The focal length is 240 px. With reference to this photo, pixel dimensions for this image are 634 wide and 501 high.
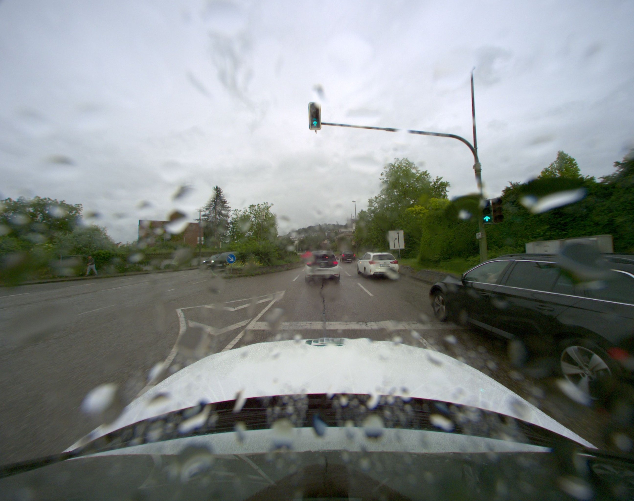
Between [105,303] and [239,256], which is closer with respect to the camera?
[105,303]

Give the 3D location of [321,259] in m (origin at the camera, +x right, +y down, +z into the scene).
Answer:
(0.00, 0.48, 11.40)

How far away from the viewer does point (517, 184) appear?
390 inches

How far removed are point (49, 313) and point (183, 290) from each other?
12.5ft

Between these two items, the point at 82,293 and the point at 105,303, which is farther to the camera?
the point at 82,293

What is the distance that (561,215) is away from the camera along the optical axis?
8.05m

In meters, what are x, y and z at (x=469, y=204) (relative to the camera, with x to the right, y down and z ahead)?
(7.52, -2.25, 12.01)

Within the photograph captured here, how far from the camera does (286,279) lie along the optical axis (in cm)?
1291

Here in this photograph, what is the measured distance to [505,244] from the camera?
31.2 feet

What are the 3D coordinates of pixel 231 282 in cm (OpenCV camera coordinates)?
(-454, 165, 1196)

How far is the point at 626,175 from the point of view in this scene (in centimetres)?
648

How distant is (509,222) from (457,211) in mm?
3384

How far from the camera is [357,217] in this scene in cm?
3809

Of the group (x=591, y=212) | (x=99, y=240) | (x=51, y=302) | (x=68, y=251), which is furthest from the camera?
(x=99, y=240)

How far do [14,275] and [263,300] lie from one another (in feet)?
75.6

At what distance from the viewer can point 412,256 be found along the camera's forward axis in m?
21.1

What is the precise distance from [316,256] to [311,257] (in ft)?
0.81

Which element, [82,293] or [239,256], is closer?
[82,293]

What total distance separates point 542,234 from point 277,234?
226ft

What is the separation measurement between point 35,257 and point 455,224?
3105 centimetres

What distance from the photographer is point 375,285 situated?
33.7 ft

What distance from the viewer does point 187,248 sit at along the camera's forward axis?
107 feet

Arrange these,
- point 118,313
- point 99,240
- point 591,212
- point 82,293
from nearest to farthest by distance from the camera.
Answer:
point 118,313 < point 591,212 < point 82,293 < point 99,240
